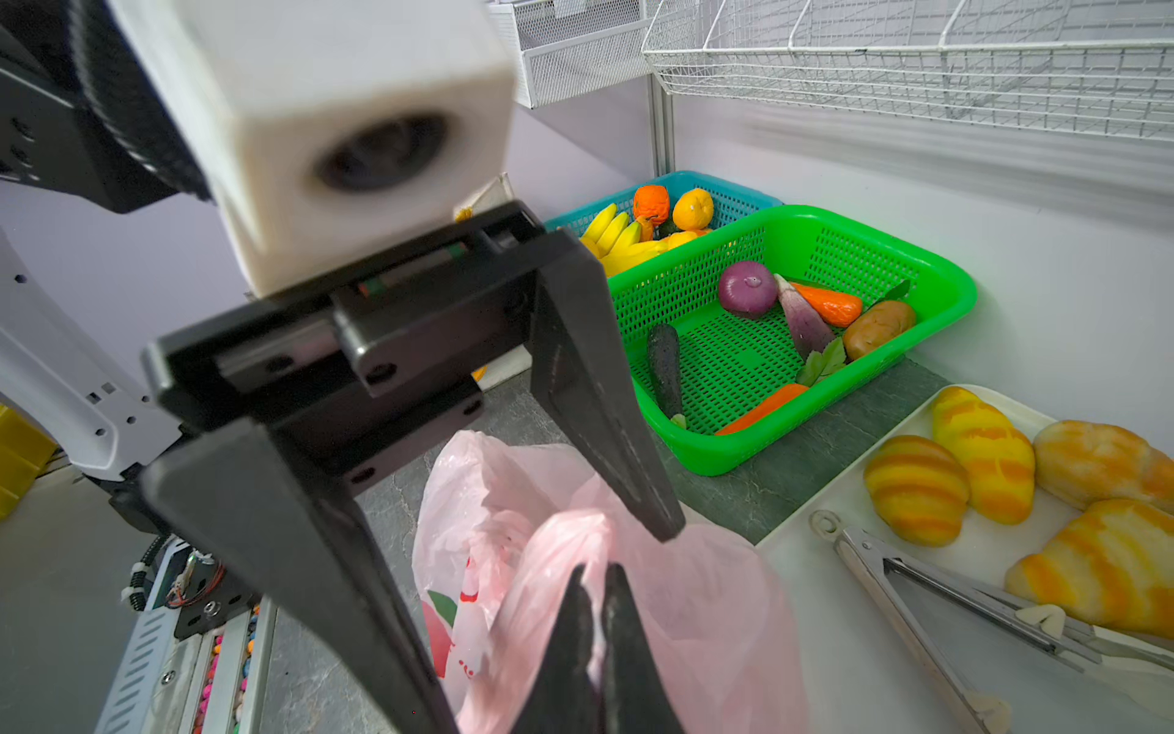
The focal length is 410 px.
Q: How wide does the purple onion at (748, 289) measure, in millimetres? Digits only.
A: 71
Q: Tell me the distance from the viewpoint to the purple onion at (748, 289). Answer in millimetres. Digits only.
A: 524
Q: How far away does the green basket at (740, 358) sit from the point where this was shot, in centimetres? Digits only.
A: 51.2
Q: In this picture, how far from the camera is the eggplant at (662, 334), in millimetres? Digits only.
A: 505
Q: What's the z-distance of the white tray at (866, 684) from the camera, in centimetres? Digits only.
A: 27.2
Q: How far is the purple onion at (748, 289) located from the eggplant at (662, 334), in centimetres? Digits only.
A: 12.6
